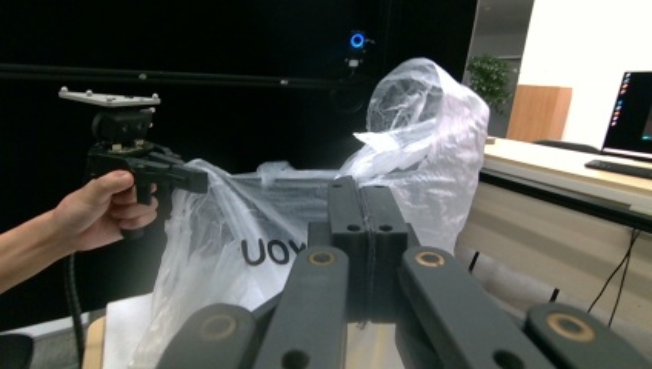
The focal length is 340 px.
At what distance from the camera does the point at (x=126, y=166) appear?
33.4 centimetres
From the camera, how far is the point at (x=77, y=53)?
116.4 centimetres
What is the depth value of the point at (x=277, y=131)?
158.7 centimetres
How far does the point at (x=415, y=263) lie from the point of view of this shot?
6.8 centimetres
Tell me if the point at (x=563, y=151) is beyond 400 centimetres from the camera. Answer yes or no.
No
From the viewpoint of this shot, is the point at (x=168, y=162) under 68 centimetres away? Answer yes or no.
Yes
What's the distance to the point at (x=131, y=303) from the camera position?
55.9 centimetres
distance from the point at (x=415, y=263) to the point at (x=563, y=151)?
192.3 centimetres
